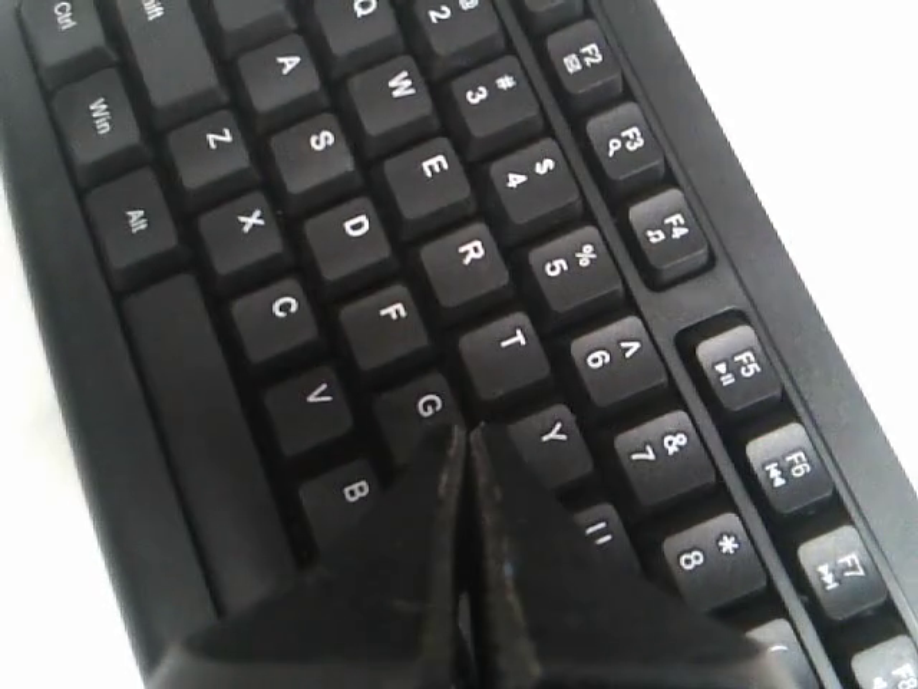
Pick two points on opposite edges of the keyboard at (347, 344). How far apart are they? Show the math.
Actual size: about 15.3 cm
Opposite edges: (48, 344), (832, 344)
Size in the image = 832 - 48 = 784 px
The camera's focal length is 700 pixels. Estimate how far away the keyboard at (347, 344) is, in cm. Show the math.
Distance from the camera = focal length * actual size / size in the image = 700 * 15.3 / 784 = 13.7 cm
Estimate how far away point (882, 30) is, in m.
0.163
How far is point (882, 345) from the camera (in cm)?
15.2
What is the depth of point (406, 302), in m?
0.136
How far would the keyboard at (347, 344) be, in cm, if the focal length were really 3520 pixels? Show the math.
Distance from the camera = focal length * actual size / size in the image = 3520 * 15.3 / 784 = 68.7 cm
